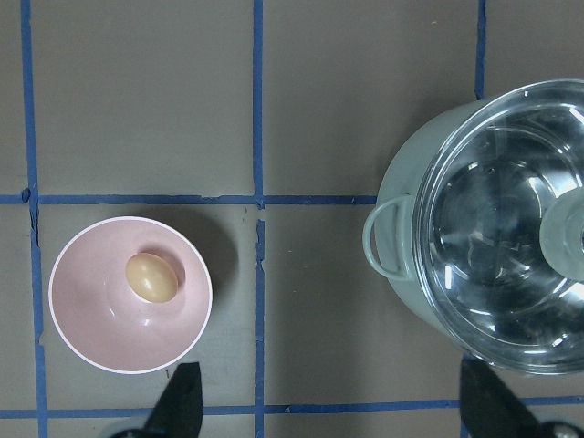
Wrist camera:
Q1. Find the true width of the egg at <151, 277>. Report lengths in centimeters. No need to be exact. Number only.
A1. 6

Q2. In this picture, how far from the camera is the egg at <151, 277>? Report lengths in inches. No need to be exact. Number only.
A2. 17

